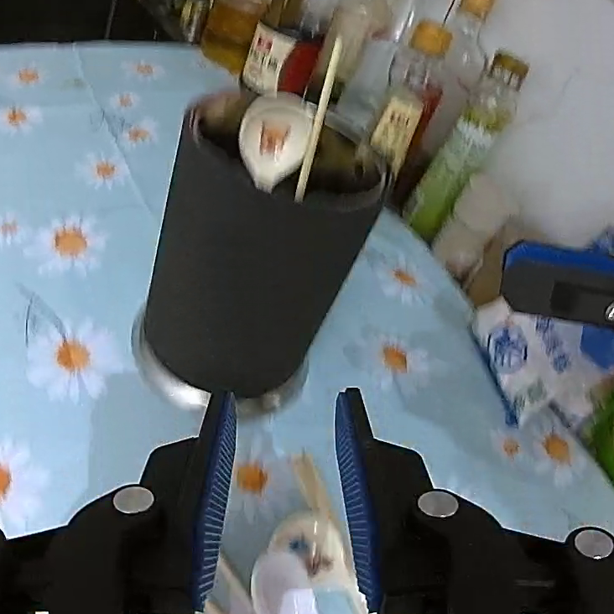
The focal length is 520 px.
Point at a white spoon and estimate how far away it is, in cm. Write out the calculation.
Location: (274, 130)
Opposite edges: (239, 134), (306, 149)
Span in pixels = √((306 - 239)² + (149 - 134)²) = 69 px
Actual span ≈ 3.9 cm
Distance = focal length · actual span / span in pixels = 520 · 3.9 / 69 = 29.4 cm
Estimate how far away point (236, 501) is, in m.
0.274
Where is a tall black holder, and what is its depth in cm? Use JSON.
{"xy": [251, 266], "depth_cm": 23.3}
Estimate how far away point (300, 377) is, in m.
0.345
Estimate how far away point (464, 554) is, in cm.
6.7
